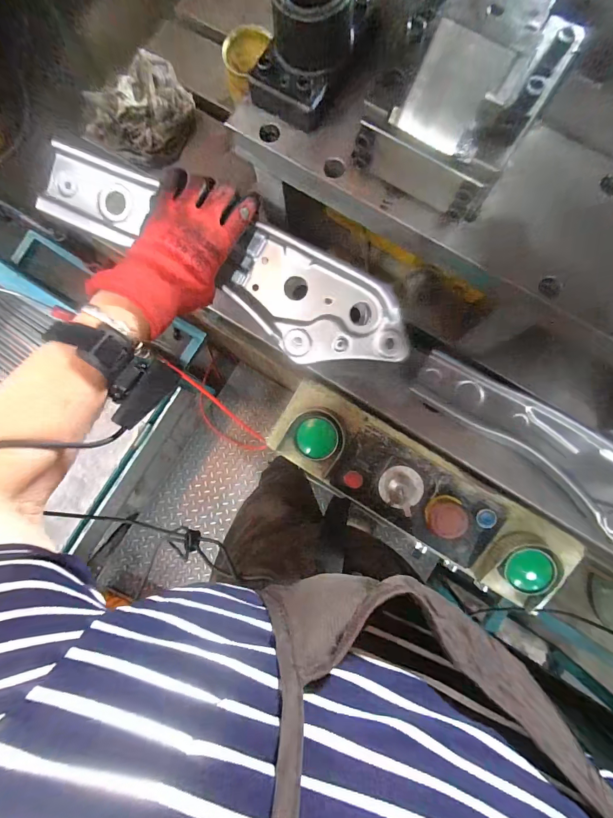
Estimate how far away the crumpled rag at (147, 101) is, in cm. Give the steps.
Endpoints: (142, 49), (143, 167)
Actual span: about 19.6 cm
Span in pixels = sqrt((143 - 142)^2 + (167 - 49)^2) = 118 px
Focal length: about 360 px
Distance from the camera = focal length * actual span / span in pixels = 360 * 19.6 / 118 = 59.8 cm
